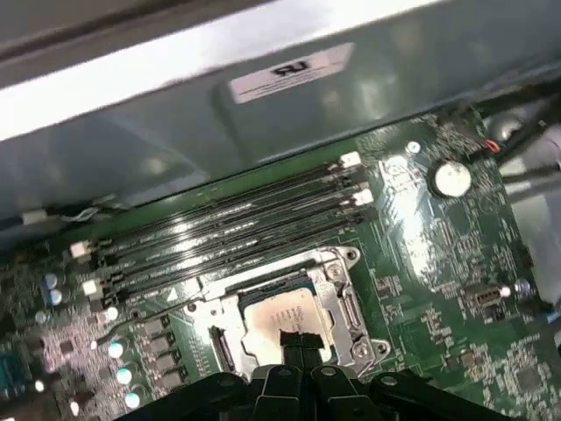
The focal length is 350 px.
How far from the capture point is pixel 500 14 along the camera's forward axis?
0.304ft

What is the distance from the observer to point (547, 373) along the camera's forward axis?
199mm

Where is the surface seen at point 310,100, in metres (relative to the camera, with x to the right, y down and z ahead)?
(0.010, -0.037, 0.110)

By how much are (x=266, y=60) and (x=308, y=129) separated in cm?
8.1

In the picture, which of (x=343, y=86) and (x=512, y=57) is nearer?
(x=343, y=86)

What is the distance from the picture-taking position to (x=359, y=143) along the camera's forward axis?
0.198 m

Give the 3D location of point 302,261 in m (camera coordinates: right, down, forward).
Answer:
(0.013, 0.026, 0.195)

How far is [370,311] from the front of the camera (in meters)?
0.198

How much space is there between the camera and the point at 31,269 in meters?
0.197

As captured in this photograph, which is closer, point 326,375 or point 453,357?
point 326,375

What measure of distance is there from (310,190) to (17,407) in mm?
190

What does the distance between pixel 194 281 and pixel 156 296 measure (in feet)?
0.077

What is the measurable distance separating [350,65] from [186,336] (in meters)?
0.168

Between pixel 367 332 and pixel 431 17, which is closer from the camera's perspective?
pixel 431 17

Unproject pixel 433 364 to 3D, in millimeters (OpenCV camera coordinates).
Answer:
(89, 86, 198)

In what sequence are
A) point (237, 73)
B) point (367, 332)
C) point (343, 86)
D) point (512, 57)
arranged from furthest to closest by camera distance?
1. point (367, 332)
2. point (512, 57)
3. point (343, 86)
4. point (237, 73)

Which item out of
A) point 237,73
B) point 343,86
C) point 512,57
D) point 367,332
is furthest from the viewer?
point 367,332

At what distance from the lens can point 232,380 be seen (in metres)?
0.107

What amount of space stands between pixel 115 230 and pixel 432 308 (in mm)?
187

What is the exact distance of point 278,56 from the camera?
0.074m

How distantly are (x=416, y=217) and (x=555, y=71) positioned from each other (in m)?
0.123

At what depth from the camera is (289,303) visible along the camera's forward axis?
0.622ft

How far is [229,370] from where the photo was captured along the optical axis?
19.3 cm
